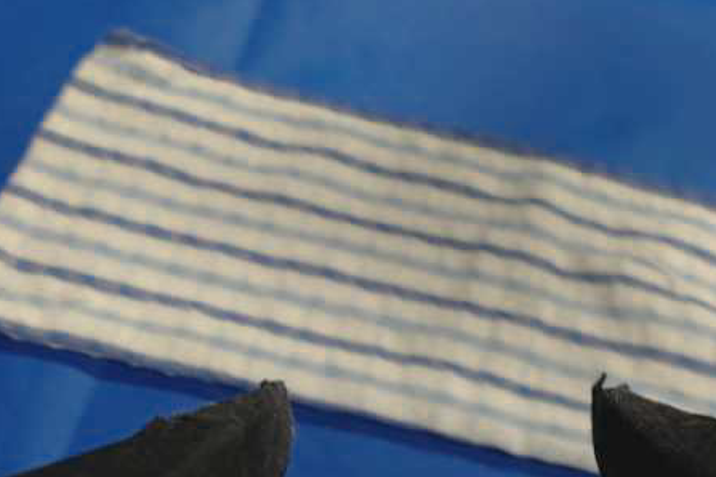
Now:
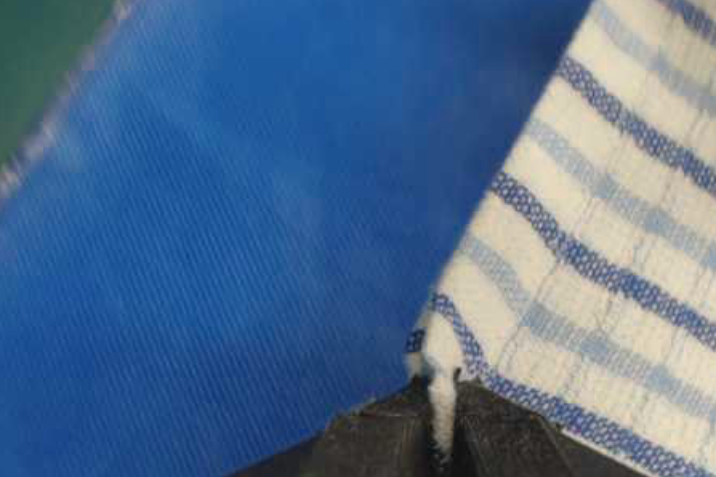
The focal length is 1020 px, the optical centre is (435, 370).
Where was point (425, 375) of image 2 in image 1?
moved
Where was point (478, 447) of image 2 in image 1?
on the gripper
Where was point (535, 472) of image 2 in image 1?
on the gripper
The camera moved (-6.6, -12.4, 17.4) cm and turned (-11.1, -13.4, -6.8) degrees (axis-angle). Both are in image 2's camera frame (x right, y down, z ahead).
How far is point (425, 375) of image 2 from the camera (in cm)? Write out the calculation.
In image 1: it moved, so can't triangulate
Depth ≈ 15.0 cm
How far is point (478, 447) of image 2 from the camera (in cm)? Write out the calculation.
In image 1: it moves with the camera, so can't triangulate
Depth ≈ 12.4 cm
